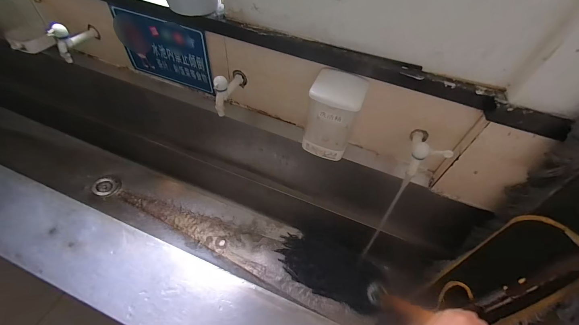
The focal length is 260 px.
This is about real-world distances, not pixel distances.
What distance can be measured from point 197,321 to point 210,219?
0.456 metres

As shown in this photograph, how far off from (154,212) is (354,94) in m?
0.919

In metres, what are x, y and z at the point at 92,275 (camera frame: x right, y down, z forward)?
(-0.520, 0.298, 0.688)

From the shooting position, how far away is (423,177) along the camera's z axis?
0.693 meters

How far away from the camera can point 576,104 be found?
44.3 cm

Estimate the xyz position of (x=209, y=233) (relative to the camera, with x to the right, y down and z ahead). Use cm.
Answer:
(-31.0, 27.4, 101.3)

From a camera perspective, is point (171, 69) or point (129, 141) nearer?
point (171, 69)

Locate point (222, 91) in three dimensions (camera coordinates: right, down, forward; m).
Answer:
(-0.164, -0.175, 0.640)

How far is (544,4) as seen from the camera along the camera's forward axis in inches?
16.16

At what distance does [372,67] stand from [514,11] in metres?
0.237

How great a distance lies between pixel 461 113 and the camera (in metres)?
0.571

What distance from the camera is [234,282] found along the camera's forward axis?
0.693m

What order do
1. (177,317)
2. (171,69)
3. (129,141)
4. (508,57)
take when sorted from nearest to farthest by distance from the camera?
(508,57) → (177,317) → (171,69) → (129,141)

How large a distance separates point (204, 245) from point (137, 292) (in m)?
0.325

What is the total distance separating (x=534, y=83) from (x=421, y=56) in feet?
0.643

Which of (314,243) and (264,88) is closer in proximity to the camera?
(264,88)

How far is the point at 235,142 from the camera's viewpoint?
2.899ft

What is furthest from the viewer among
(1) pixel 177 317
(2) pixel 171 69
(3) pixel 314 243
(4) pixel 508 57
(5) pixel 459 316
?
(3) pixel 314 243

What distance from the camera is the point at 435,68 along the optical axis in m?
0.533

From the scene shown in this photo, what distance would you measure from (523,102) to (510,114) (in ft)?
0.146

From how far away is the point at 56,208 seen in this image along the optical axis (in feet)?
2.604

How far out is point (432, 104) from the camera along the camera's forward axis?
23.39 inches

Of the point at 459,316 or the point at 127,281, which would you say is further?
the point at 127,281
